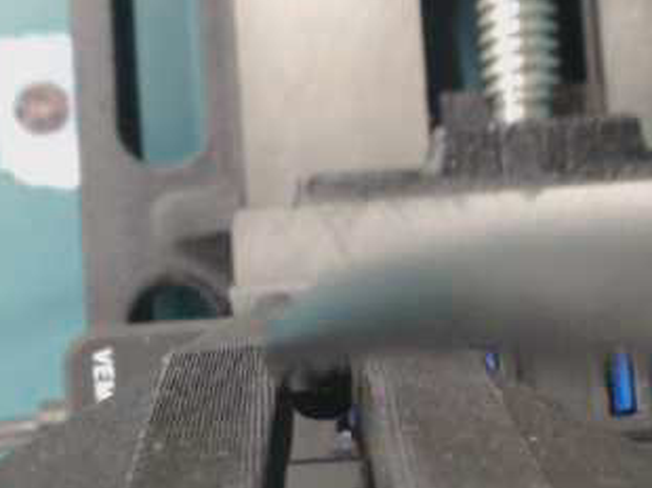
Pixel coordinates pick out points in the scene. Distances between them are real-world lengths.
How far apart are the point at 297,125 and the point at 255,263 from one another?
0.035 m

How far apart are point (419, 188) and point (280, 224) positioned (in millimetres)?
23

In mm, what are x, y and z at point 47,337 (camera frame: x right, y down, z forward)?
(-54, 18, 265)

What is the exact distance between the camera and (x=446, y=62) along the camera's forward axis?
0.264 metres

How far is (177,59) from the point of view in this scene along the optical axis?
273mm

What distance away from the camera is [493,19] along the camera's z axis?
228 millimetres

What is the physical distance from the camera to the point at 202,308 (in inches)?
10.33

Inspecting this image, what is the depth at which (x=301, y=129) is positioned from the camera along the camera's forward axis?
9.34 inches

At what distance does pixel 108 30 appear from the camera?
262 mm

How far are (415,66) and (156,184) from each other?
0.054 metres

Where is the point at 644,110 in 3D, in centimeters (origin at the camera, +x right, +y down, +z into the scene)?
(5.6, -2.3, 24.1)

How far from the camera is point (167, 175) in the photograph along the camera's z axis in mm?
258

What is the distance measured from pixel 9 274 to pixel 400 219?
0.091 metres

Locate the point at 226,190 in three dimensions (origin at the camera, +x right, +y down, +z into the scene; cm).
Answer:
(-1.8, -1.0, 25.3)

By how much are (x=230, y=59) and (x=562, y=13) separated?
2.46 inches

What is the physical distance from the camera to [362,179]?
218mm

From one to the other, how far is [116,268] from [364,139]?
0.178ft

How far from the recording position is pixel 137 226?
25.7 cm
